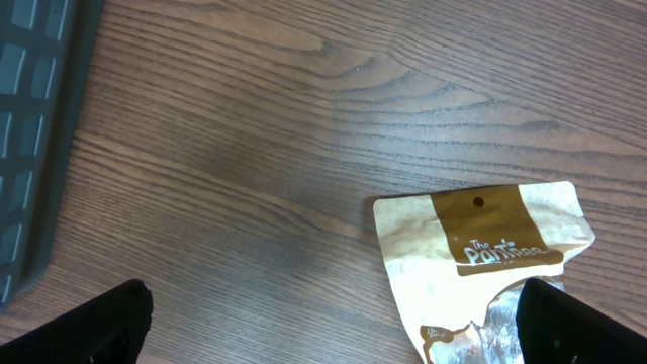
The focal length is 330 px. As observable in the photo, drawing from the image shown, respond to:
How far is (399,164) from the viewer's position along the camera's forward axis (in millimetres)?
251

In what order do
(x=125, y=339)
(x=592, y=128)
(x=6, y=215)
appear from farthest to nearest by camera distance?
(x=592, y=128) > (x=6, y=215) > (x=125, y=339)

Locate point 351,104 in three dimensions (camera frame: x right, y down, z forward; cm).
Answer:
(2.0, -5.9, 24.6)

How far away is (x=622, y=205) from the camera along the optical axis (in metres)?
0.253

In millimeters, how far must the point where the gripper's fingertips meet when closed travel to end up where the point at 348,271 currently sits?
171

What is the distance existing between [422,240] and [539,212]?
95 mm

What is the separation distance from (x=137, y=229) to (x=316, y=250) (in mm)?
143

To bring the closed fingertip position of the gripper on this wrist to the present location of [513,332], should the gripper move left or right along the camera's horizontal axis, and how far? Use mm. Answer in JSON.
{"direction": "right", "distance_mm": 51}

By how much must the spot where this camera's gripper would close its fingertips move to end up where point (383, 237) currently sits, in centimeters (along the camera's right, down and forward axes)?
(4.2, 0.4, 13.7)

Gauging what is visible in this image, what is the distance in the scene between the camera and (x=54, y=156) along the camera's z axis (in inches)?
9.36

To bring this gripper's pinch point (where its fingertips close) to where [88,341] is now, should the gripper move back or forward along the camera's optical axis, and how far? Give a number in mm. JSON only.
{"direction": "back", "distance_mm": 29}

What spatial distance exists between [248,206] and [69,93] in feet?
0.496

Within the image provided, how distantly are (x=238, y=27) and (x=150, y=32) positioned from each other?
66 millimetres

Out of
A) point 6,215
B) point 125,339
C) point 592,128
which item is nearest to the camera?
point 125,339

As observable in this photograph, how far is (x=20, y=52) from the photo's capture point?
6.88 inches

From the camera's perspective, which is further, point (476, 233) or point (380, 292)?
point (380, 292)

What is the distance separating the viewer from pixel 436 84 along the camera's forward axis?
244mm

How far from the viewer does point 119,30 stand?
24.2 cm

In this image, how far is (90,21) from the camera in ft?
0.763

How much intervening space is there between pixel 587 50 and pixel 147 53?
32.7 cm

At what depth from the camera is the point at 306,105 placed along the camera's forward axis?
9.72 inches

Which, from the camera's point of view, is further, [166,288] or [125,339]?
[166,288]

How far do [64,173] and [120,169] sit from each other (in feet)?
0.143

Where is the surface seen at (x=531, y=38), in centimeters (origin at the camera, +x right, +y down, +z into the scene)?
(15.2, -10.6, 23.9)

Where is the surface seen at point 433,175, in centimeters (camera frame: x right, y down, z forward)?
(8.3, -0.6, 25.2)

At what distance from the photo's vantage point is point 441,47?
241 millimetres

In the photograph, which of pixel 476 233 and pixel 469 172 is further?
pixel 469 172
